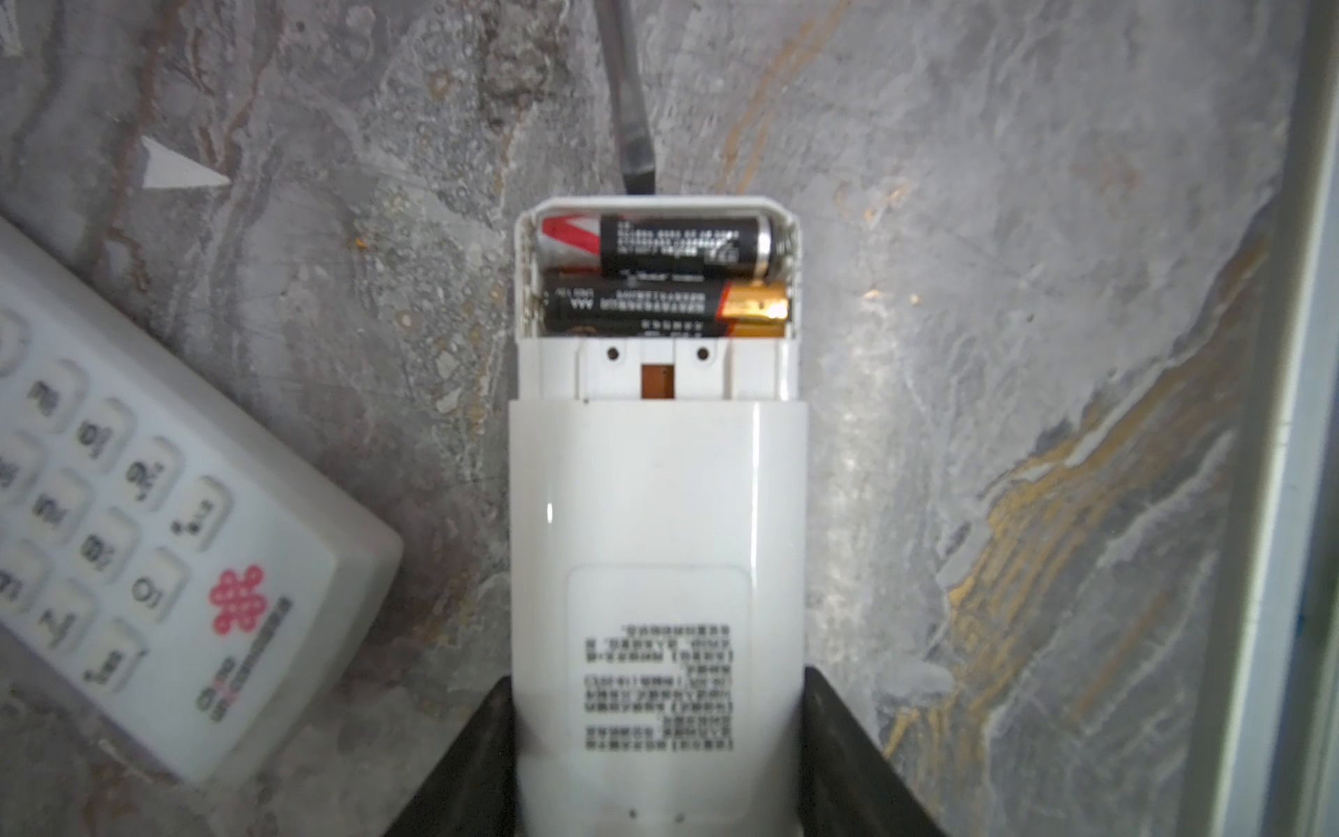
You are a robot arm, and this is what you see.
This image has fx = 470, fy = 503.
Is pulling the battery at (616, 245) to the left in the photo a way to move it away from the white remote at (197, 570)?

no

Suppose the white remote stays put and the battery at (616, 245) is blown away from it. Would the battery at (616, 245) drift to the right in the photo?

yes

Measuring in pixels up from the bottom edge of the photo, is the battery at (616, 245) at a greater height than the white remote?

yes

